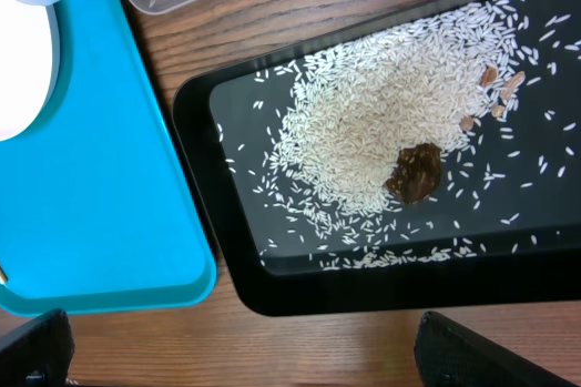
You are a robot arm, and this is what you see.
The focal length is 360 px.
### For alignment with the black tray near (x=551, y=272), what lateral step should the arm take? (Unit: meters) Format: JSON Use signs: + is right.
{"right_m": 0.204}

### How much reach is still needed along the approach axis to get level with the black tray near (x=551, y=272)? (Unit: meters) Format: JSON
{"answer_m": 0.124}

